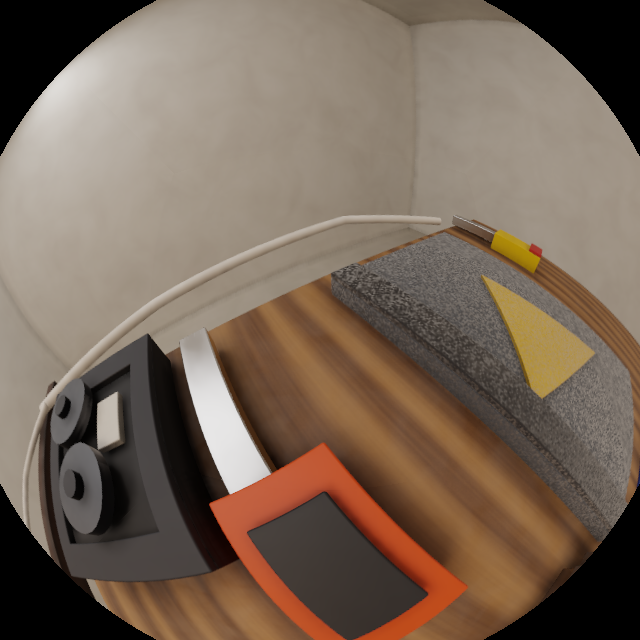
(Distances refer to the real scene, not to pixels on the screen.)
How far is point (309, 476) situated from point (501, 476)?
0.195 m

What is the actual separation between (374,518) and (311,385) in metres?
0.149

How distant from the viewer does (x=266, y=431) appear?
0.188 m

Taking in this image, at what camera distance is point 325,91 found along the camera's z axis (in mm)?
1007

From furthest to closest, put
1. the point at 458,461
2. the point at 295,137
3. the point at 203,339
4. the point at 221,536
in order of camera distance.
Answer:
1. the point at 295,137
2. the point at 203,339
3. the point at 458,461
4. the point at 221,536

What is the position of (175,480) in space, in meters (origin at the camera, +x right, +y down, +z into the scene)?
(-0.111, 0.124, 0.107)

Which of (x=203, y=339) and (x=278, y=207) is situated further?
(x=278, y=207)

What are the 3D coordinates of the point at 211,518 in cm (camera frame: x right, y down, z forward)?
(-8.9, 16.3, 10.8)

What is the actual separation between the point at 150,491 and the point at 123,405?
108 mm

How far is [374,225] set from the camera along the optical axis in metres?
2.193

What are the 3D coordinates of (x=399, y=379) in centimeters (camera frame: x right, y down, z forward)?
(8.7, 6.5, 22.0)

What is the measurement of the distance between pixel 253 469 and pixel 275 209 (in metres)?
1.686

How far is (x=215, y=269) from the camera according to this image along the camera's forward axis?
0.392 m

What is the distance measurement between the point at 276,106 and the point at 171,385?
1729 mm

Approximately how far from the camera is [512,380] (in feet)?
0.509

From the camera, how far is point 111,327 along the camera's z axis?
111.4 centimetres

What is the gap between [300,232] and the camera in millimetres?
477

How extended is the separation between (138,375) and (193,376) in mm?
66

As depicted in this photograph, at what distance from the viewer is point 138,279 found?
44.14 inches

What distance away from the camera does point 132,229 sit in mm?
926

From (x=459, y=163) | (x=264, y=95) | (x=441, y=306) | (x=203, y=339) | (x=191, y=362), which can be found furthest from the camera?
(x=459, y=163)

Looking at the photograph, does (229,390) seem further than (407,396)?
No

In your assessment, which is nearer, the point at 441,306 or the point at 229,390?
the point at 229,390
